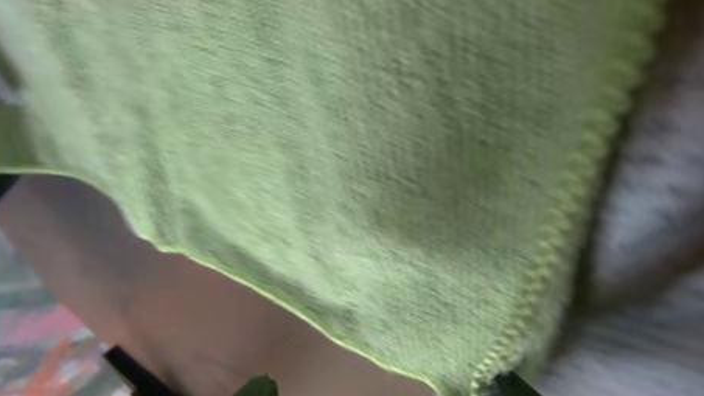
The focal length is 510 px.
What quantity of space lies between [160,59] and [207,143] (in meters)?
0.023

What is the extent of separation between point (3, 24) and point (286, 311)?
0.150 meters

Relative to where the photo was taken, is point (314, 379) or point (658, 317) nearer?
point (658, 317)

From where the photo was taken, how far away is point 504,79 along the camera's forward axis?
2.74 inches

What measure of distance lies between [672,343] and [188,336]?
30.2 cm

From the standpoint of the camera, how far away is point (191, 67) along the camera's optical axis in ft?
0.397

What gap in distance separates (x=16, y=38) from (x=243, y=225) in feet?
0.410

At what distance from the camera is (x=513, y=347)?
0.308ft

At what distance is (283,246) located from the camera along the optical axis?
0.136 m

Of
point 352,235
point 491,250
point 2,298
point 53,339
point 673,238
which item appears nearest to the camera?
point 673,238

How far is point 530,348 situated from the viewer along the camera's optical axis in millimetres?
93

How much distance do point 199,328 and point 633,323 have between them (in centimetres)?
25.8

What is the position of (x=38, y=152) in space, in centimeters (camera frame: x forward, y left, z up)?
(24.8, 14.9, 2.1)

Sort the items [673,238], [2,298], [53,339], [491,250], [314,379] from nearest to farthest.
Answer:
[673,238] → [491,250] → [314,379] → [2,298] → [53,339]

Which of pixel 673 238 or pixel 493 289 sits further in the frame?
pixel 493 289

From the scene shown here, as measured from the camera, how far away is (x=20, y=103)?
0.239 m

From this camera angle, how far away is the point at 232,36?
104mm

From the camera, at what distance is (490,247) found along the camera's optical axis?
0.282 ft

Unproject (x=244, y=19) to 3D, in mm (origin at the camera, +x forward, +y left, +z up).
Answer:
(99, 20, 34)

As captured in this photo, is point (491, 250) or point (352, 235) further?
point (352, 235)

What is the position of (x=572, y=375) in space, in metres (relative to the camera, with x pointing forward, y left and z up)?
(0.091, -0.042, -0.033)

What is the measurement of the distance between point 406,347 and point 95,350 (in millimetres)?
1384

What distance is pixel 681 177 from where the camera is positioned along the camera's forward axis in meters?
0.058
